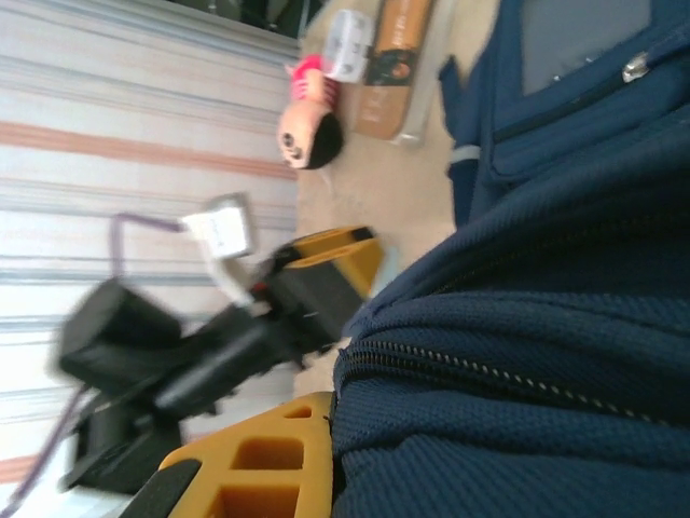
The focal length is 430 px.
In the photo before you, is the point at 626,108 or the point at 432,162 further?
the point at 432,162

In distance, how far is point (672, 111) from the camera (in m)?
0.213

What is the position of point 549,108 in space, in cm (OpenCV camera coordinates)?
(13.2, -9.5, 27.0)

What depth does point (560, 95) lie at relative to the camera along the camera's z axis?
26.3 cm

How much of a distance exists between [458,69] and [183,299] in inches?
23.60

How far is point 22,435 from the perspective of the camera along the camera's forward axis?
2.170ft

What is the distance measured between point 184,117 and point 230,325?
609 millimetres

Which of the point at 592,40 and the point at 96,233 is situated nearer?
the point at 592,40

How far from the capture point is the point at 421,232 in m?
0.479

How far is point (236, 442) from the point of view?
0.068 meters

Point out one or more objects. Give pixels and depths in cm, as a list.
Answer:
- zip [485, 372]: 7.2 cm

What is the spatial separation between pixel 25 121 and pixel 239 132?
1.129ft

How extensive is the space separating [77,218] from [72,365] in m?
0.533

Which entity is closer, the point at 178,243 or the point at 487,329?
the point at 487,329

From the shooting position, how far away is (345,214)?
2.098 feet

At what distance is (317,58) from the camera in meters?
0.643

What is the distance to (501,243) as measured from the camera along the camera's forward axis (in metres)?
0.099

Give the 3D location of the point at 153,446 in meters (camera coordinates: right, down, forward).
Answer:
(-0.134, 0.135, 0.299)
